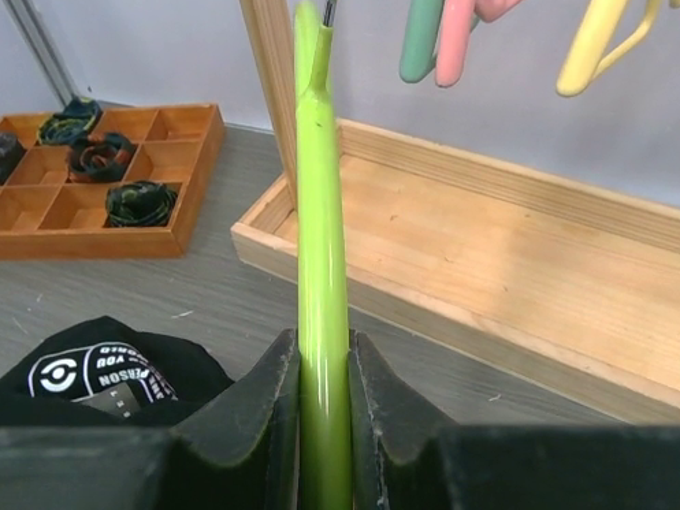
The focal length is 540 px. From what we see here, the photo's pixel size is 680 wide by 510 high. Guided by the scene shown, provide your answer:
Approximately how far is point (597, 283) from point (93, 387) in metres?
0.50

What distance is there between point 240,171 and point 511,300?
406mm

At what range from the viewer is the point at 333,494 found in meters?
0.10

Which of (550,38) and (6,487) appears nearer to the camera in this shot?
(6,487)

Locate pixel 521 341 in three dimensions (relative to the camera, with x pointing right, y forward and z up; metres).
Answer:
(0.163, 0.478, -0.077)

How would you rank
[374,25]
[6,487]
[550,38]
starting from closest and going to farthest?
[6,487]
[550,38]
[374,25]

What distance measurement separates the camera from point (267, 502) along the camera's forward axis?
0.220ft

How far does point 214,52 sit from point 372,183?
30.3 cm

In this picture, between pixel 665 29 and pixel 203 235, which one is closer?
pixel 665 29

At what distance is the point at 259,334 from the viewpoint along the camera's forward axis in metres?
0.57

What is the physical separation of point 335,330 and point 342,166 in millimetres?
625

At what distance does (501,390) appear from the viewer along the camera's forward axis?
50.4 centimetres

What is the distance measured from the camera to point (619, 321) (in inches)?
21.12

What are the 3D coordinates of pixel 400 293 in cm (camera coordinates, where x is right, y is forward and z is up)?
(5.9, 52.6, -3.8)

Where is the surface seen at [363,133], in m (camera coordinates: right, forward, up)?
(0.030, 0.712, 0.159)

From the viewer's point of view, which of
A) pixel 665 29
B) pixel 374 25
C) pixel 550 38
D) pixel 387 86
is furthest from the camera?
pixel 387 86

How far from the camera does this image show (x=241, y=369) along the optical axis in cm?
54.3

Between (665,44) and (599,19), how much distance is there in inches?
18.21

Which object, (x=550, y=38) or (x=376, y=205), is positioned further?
(x=376, y=205)

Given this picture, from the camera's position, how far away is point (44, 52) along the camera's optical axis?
88.2 centimetres

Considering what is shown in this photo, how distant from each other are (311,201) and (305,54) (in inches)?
2.39

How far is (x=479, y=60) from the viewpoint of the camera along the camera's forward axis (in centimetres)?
63.3

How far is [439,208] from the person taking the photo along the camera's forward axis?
66.3cm
